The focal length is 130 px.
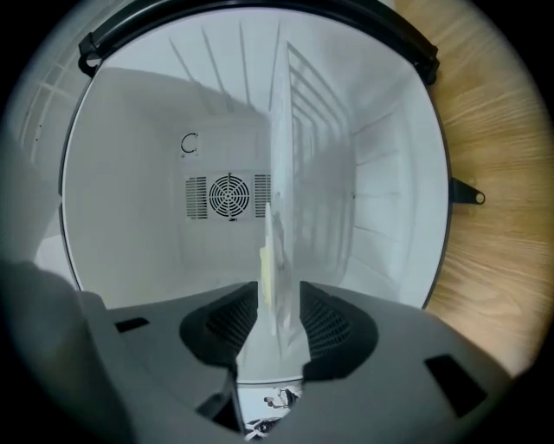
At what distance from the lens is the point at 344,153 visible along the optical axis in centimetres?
22.1

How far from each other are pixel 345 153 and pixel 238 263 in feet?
1.031

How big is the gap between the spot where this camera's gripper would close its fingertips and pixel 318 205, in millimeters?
186

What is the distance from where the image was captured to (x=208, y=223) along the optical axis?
248 mm

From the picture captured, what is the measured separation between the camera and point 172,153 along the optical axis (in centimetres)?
21.1

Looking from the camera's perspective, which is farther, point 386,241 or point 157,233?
point 157,233

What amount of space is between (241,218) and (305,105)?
0.244 m

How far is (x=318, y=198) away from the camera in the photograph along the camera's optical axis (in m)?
0.246

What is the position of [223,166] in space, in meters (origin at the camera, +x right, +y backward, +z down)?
(-0.105, -0.235, -0.104)

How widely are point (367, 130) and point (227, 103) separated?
0.248 meters

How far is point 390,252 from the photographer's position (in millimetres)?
153

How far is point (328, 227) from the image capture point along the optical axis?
0.254 metres

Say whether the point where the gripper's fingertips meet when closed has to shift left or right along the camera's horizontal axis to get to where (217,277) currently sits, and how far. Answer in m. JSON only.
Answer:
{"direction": "left", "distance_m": 0.119}

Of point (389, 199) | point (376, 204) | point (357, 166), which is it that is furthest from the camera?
point (357, 166)

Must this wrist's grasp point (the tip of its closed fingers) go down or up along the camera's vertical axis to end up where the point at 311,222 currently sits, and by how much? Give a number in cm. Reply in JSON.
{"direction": "up", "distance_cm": 4.8}

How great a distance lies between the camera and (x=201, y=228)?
0.814 feet

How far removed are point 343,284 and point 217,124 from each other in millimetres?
415

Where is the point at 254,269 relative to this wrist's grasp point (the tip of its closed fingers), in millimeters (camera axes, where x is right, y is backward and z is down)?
(-44, -166, 54)

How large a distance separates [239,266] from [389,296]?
280mm

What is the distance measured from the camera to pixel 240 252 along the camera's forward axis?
0.264 meters

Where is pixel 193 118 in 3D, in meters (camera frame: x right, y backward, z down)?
(-0.170, -0.197, -0.206)

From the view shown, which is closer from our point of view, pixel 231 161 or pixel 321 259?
pixel 231 161

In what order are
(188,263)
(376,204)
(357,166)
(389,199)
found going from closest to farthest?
(389,199) < (376,204) < (357,166) < (188,263)

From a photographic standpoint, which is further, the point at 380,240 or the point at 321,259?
the point at 321,259

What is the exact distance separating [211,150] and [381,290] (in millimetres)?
395

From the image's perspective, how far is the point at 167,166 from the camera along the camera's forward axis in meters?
0.205

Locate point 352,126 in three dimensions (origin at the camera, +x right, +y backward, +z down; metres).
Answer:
(0.144, -0.196, -0.179)
